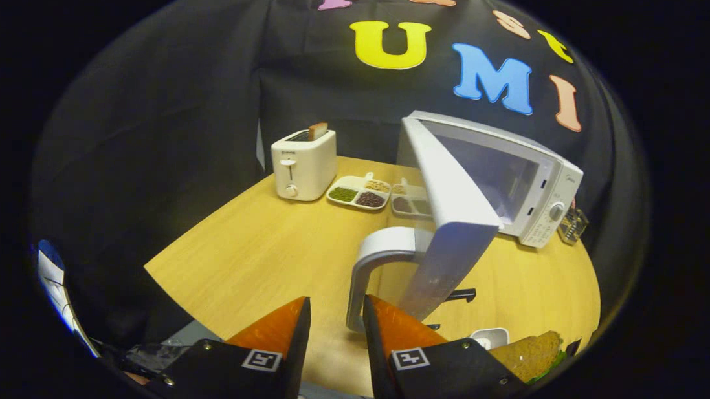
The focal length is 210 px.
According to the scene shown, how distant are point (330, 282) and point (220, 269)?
214 mm

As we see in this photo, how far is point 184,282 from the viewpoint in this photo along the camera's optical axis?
0.890 ft

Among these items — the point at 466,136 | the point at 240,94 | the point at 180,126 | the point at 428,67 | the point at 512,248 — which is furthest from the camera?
the point at 240,94

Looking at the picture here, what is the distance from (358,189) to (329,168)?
0.109m

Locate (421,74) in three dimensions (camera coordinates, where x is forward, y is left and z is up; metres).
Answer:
(0.659, -0.267, 0.561)

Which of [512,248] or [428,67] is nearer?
[512,248]

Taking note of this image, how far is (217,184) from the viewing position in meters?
0.778

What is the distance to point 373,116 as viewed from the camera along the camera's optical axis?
803 millimetres

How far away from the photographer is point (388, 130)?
815mm

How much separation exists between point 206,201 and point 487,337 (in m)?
1.015

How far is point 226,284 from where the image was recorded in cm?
29.1

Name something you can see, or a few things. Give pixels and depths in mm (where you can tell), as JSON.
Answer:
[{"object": "wooden table", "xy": [255, 258], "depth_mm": 356}, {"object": "white divided tray", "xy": [359, 192], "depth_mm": 584}, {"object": "white toaster", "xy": [303, 164], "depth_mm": 479}, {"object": "small white dish", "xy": [492, 336], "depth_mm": 198}, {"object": "microwave door", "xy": [453, 220]}, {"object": "food", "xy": [531, 355]}]

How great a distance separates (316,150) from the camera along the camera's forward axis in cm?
47.7

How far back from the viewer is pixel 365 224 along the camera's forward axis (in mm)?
470

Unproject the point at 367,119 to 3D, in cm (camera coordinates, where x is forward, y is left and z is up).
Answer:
(81.6, -5.5, 37.9)

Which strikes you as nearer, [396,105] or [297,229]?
[297,229]

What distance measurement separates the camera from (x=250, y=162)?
37.10 inches

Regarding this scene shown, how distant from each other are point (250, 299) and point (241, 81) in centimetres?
97.1
